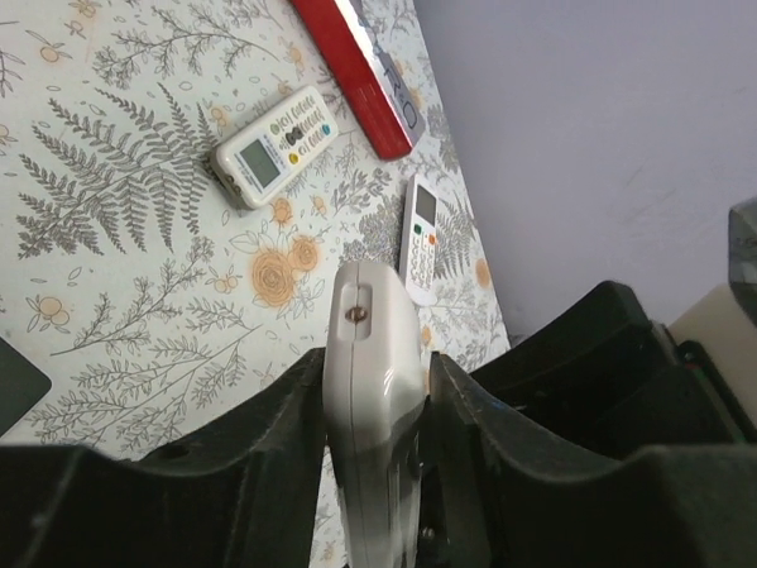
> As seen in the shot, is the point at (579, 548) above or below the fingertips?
In the shot, the point at (579, 548) is below the fingertips.
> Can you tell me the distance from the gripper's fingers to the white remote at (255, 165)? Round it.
About 25 cm straight-line.
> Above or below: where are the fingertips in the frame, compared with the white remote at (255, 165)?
The fingertips appear below the white remote at (255, 165) in the frame.
